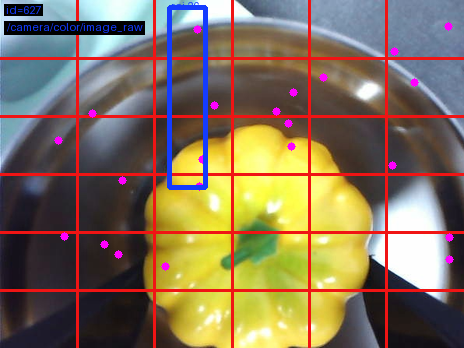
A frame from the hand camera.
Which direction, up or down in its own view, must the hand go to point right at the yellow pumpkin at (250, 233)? up
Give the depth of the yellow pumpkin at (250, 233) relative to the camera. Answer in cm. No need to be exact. 9 cm
